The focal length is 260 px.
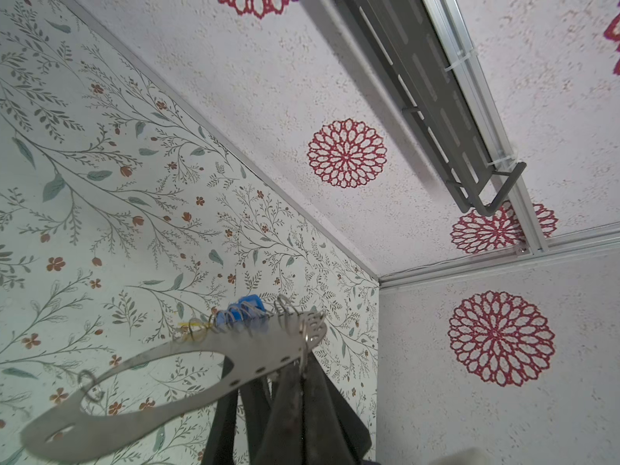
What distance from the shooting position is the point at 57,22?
37.1 cm

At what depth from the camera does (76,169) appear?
340 millimetres

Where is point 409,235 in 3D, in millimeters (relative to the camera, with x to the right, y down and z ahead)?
(273, 7, 730)

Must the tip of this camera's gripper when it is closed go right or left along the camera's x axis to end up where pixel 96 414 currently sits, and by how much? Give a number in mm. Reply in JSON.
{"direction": "left", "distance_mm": 241}

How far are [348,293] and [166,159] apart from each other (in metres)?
0.522

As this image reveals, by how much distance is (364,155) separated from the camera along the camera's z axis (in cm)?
56.3

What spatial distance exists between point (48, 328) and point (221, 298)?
21.2cm

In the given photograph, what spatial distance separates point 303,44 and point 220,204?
29.6cm

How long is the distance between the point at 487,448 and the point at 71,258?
2.630 feet

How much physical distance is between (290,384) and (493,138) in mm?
525

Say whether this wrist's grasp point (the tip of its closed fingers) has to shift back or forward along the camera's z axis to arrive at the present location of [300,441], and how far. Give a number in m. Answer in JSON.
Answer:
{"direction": "back", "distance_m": 0.031}

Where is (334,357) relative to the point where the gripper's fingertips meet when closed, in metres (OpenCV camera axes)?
(0.059, 0.219, 0.509)

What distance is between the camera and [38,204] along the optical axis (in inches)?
11.89

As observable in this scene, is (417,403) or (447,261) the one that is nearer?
(417,403)

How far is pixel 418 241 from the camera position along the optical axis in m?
0.742

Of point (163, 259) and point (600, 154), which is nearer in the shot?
point (163, 259)

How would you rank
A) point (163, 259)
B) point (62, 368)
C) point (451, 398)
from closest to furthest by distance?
point (62, 368) < point (163, 259) < point (451, 398)

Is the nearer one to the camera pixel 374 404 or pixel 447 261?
pixel 374 404

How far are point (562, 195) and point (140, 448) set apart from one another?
2.706ft

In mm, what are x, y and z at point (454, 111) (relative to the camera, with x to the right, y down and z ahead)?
(224, -177, 411)

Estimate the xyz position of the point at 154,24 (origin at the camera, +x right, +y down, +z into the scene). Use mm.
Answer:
(-263, -329, 426)

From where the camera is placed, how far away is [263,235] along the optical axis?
550 millimetres

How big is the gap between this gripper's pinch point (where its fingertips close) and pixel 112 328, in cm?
34.2

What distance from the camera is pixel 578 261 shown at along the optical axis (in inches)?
23.92

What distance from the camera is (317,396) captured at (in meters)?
0.075

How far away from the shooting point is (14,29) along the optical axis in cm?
32.9

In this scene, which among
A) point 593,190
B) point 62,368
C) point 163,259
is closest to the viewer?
point 62,368
